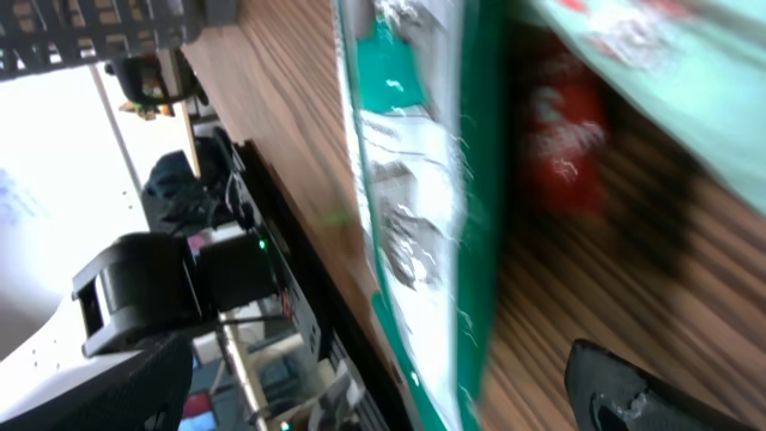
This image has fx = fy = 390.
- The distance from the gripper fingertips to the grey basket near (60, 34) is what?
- About 33.7 centimetres.
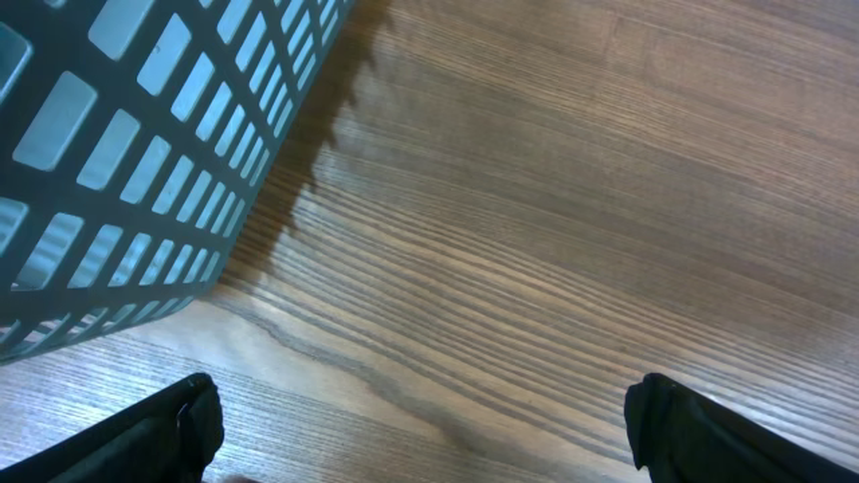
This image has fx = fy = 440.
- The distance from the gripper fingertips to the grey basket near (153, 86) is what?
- About 14.0 centimetres.
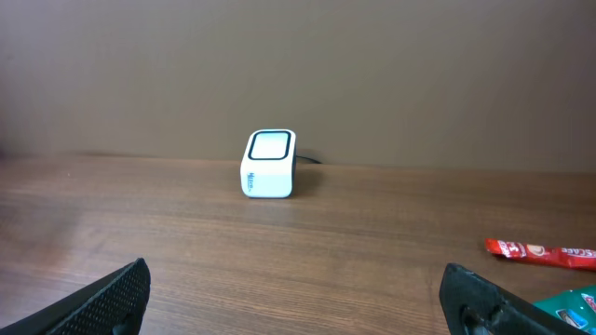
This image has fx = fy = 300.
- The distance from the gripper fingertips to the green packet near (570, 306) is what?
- About 29.0 centimetres.
